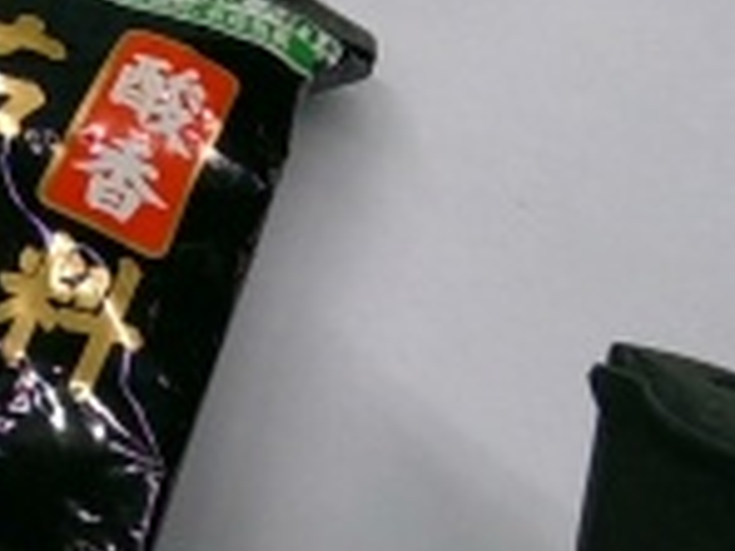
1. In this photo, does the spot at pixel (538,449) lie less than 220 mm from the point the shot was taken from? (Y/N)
Y
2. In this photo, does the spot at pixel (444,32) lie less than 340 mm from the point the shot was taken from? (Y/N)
Y
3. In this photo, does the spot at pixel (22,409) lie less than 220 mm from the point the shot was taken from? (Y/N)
Y
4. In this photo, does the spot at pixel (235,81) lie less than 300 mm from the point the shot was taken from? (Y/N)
Y
